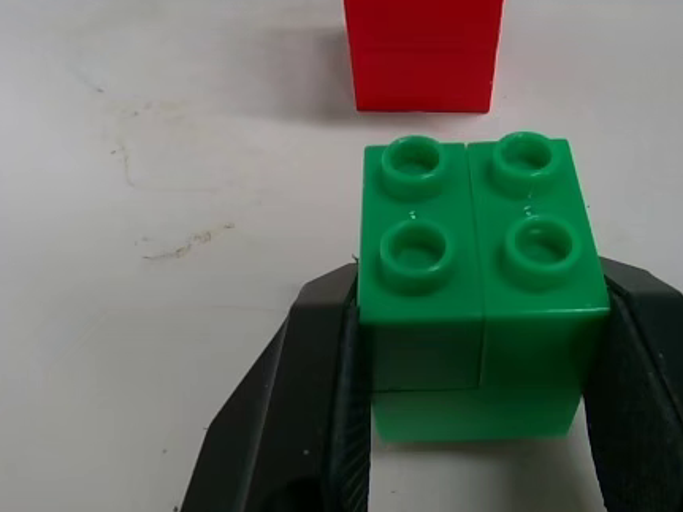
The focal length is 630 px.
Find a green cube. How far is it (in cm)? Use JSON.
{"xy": [419, 270], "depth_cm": 7.9}
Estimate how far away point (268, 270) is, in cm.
12.1
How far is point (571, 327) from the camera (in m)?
0.079
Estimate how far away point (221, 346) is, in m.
0.112
